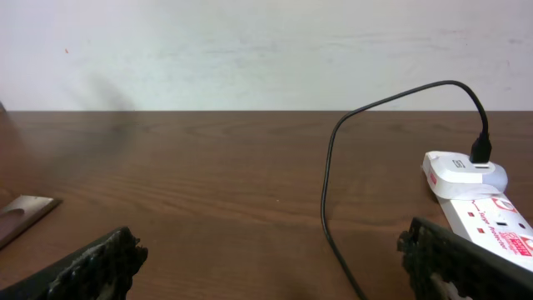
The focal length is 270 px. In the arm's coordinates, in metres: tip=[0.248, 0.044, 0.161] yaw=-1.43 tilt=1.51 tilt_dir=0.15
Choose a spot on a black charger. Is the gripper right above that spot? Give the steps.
Black charger: pixel (324, 200)
Spot straight below the gripper: below the image
Gap right in the image: about 0.059 m
Gap up in the image: about 0.206 m
Image right, in the arm's axes = (cos(yaw), sin(yaw)) = (cos(-1.43), sin(-1.43)) = (0.140, -0.990)
Image up, in the arm's axes = (-sin(yaw), cos(yaw)) = (0.990, 0.140)
Move = gap right * image right + gap up * image up = 0.059 * (0.140, -0.990) + 0.206 * (0.990, 0.140) = (0.212, -0.030) m
Target = tip + move = (0.248, 0.044) + (0.212, -0.030) = (0.460, 0.014) m
Distance to move = sqrt(0.212^2 + (-0.030)^2) = 0.214 m
Lined up (within 0.02 m)? 0.214 >= 0.02, so no
